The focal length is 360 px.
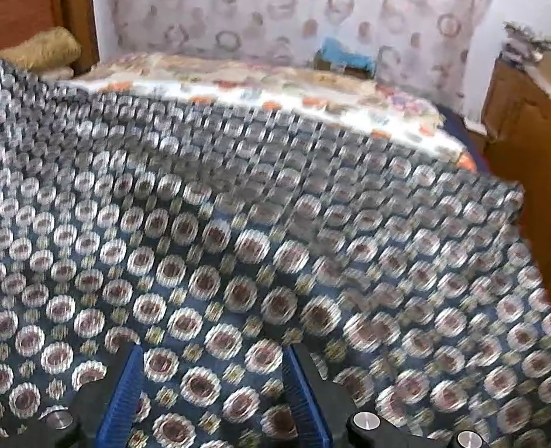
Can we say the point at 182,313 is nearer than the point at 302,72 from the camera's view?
Yes

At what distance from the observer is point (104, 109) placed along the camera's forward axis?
11.85 inches

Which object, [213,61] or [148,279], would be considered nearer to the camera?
[148,279]

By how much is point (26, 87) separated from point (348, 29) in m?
1.806

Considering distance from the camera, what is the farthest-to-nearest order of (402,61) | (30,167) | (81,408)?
(402,61), (30,167), (81,408)

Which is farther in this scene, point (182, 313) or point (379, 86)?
point (379, 86)

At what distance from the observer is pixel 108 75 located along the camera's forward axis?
3.675 feet

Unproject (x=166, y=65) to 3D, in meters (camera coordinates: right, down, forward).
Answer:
(-0.384, -0.608, 1.249)

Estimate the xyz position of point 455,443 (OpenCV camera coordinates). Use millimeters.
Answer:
(45, 49, 67)

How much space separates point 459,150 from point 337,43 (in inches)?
67.12

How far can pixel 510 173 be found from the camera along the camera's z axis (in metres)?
1.493

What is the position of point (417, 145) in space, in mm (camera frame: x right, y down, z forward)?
(140, -77, 332)

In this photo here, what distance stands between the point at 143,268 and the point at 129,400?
0.097 m

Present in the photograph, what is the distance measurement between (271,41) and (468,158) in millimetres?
1789

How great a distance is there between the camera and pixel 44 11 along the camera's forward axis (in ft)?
3.069

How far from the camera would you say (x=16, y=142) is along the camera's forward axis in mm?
257

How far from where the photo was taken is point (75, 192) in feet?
0.720

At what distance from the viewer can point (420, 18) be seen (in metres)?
1.590

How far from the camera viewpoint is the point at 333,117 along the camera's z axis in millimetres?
349

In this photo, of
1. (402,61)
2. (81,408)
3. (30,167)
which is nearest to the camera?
(81,408)

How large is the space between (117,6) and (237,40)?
0.791 metres

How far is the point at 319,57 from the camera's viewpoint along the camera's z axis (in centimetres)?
177.3

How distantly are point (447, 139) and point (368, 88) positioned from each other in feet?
3.275
